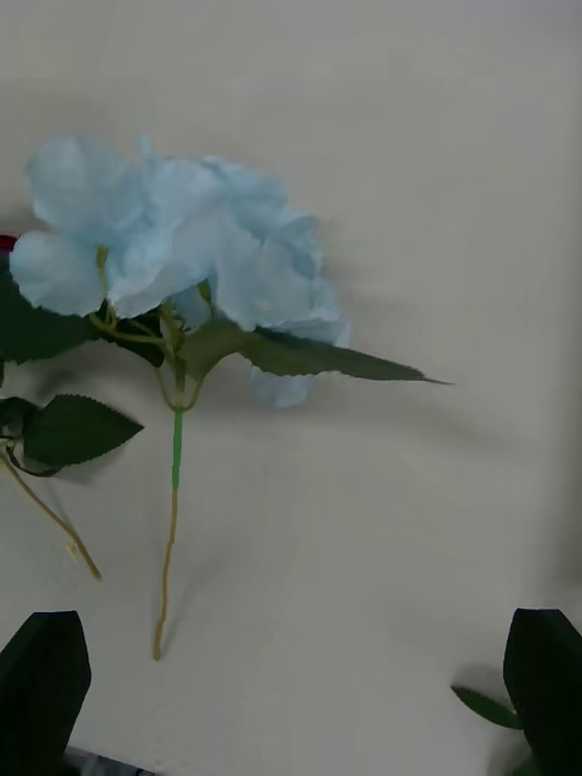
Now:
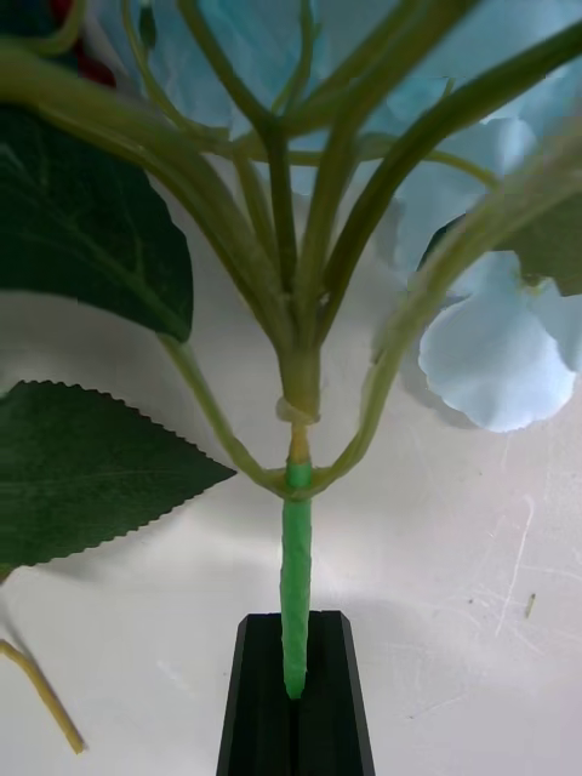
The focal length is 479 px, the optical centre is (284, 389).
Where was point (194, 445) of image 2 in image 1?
[123, 415]
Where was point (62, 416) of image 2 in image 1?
[74, 409]
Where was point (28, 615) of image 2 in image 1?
[68, 508]
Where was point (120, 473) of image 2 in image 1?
[97, 430]
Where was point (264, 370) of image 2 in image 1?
[149, 385]
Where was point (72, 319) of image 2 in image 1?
[77, 373]
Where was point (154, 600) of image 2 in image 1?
[120, 492]
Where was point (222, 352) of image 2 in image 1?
[133, 380]
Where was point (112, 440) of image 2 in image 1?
[93, 417]
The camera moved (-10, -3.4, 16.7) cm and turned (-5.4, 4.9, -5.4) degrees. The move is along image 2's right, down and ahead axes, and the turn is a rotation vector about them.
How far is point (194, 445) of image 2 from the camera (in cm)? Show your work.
In image 1: (123, 415)
Lens distortion: small
With the camera's turn undone = (123, 415) rotated by (5.4, -4.9, 5.4) degrees = (76, 352)
Parallax in x = 76 − 194 = -118 px
Pixels from centre = 76 − 284 = -208 px
Depth = (focal length × move right − pixels from centre × move ahead) ÷ parallax = (479 × (-10) − (-208) × 16.7) ÷ (-118) = (-4790 − (-3473.6)) ÷ (-118) = -1316.4 ÷ (-118) = 11.2 cm
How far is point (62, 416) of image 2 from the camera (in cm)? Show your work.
In image 1: (74, 409)
Lens distortion: small
With the camera's turn undone = (74, 409) rotated by (5.4, -4.9, 5.4) degrees = (24, 341)
Parallax in y = 341 − 416 = -75 px
Pixels from centre = 341 − 389 = -48 px
Depth = (focal length × move down − pixels from centre × move ahead) ÷ parallax = (479 × (-3.4) − (-48) × 16.7) ÷ (-75) = (-1628.6 − (-801.6)) ÷ (-75) = -827 ÷ (-75) = 11.0 cm
